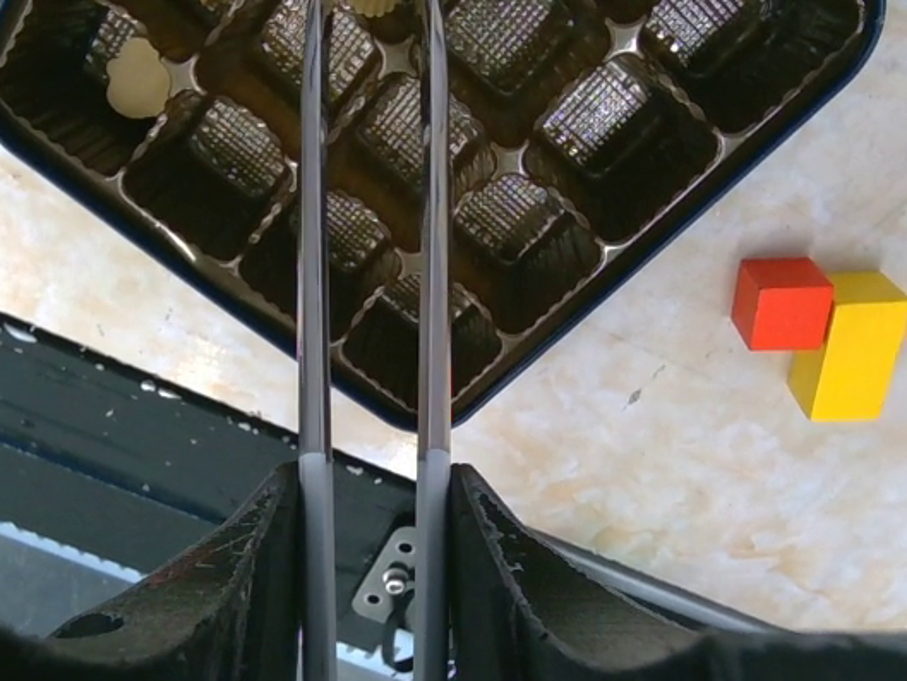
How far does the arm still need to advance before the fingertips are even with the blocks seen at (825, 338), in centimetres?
9.7 cm or so.
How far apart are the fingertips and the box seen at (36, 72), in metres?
It's 0.171 m.
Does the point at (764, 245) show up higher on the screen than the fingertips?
Yes.
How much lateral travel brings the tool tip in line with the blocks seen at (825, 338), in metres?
It comes to 0.155 m right.
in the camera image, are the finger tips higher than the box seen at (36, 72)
No.
